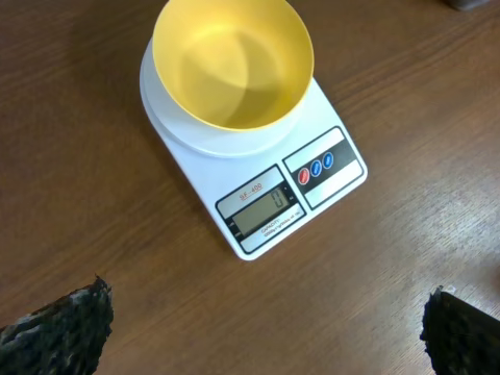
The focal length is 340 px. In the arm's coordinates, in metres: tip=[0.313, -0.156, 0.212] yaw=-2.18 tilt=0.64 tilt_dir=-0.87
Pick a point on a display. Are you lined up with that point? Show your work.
Display: at (271, 203)
Where the gripper would land, going straight down: (226, 261)
Error right in the image: about 0.038 m
Error up in the image: about 0.052 m
Image right, in the arm's axes = (cos(yaw), sin(yaw)) = (cos(-2.18), sin(-2.18)) = (-0.572, -0.820)
Image up, in the arm's axes = (-sin(yaw), cos(yaw)) = (0.820, -0.572)
Move = error right * image right + error up * image up = 0.038 * (-0.572, -0.820) + 0.052 * (0.820, -0.572) = (0.021, -0.061) m
Goal = tip + move = (0.313, -0.156) + (0.021, -0.061) = (0.334, -0.217) m
Distance to move = sqrt(0.021^2 + (-0.061)^2) = 0.065 m
Lined up (within 0.02 m)? 0.065 >= 0.02, so no
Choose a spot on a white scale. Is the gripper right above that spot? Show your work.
White scale: at (269, 175)
Where the gripper would land, going straight down: (226, 261)
Error right in the image: about 0.035 m
Error up in the image: about 0.077 m
Image right, in the arm's axes = (cos(yaw), sin(yaw)) = (cos(-2.18), sin(-2.18)) = (-0.572, -0.820)
Image up, in the arm's axes = (-sin(yaw), cos(yaw)) = (0.820, -0.572)
Move = error right * image right + error up * image up = 0.035 * (-0.572, -0.820) + 0.077 * (0.820, -0.572) = (0.043, -0.073) m
Goal = tip + move = (0.313, -0.156) + (0.043, -0.073) = (0.356, -0.229) m
Distance to move = sqrt(0.043^2 + (-0.073)^2) = 0.085 m
Lined up (within 0.02 m)? 0.085 >= 0.02, so no
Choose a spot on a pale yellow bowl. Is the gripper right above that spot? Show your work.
Pale yellow bowl: at (234, 56)
Where the gripper would land, going straight down: (226, 261)
Error right in the image: about -0.001 m
Error up in the image: about 0.176 m
Image right, in the arm's axes = (cos(yaw), sin(yaw)) = (cos(-2.18), sin(-2.18)) = (-0.572, -0.820)
Image up, in the arm's axes = (-sin(yaw), cos(yaw)) = (0.820, -0.572)
Move = error right * image right + error up * image up = -0.001 * (-0.572, -0.820) + 0.176 * (0.820, -0.572) = (0.145, -0.100) m
Goal = tip + move = (0.313, -0.156) + (0.145, -0.100) = (0.458, -0.256) m
Distance to move = sqrt(0.145^2 + (-0.100)^2) = 0.176 m
Lined up (within 0.02 m)? 0.176 >= 0.02, so no
